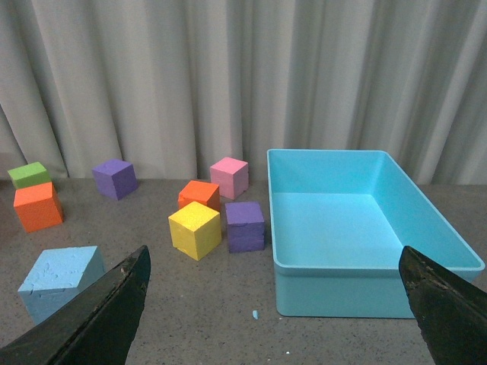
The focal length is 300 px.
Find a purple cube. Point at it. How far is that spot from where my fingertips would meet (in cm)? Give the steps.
Where the fingertips would meet: at (267, 254), depth ~ 10.0 cm
Purple cube: at (116, 179), depth ~ 62.7 cm
Ahead = object depth - fingertip depth = 62.7 - 10.0 = 52.7 cm
Right of the fingertips ~ -27.4 cm
Down from the fingertips ~ -3.7 cm
Distance = sqrt(ahead**2 + right**2 + down**2) = sqrt(52.7**2 + (-27.4)**2 + (-3.7)**2) = 59.5 cm
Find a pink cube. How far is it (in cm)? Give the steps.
Location: (229, 172)
Opposite edges: (229, 157), (229, 198)
Apparent size = 198 - 157 = 41 px
Actual size ~ 9.0 cm
Distance = focal length * actual size / apparent size = 300 * 9.0 / 41 = 65.9 cm
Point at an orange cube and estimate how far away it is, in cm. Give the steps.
Location: (36, 203)
Opposite edges: (31, 186), (43, 227)
Apparent size = sqrt((43 - 31)**2 + (227 - 186)**2) = 43 px
Actual size ~ 8.1 cm
Distance = focal length * actual size / apparent size = 300 * 8.1 / 43 = 56.5 cm
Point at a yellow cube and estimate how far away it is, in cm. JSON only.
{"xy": [195, 227], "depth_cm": 46.1}
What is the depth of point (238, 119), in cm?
66.5
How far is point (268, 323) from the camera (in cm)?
38.8
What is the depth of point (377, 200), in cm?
62.2
